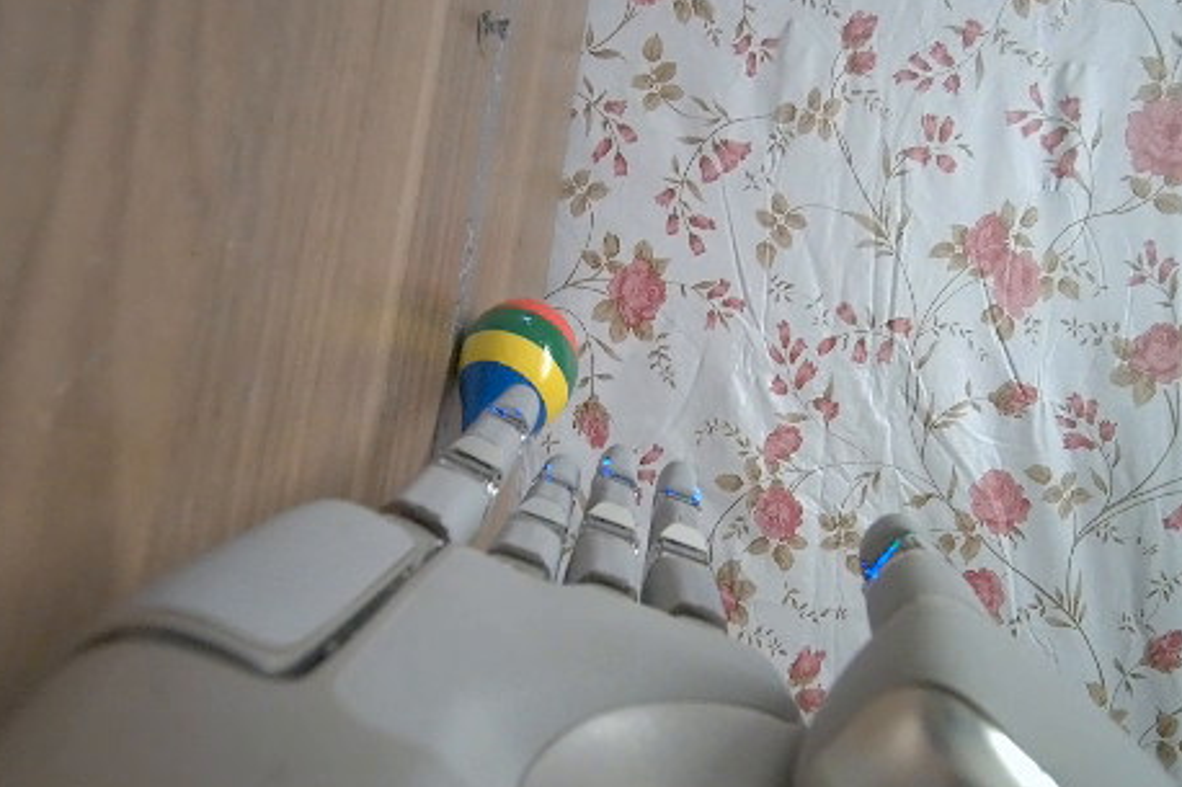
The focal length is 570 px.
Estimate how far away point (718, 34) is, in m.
0.568
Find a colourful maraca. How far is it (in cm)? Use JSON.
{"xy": [517, 341], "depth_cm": 26.4}
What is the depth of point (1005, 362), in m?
0.579
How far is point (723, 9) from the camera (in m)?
0.568
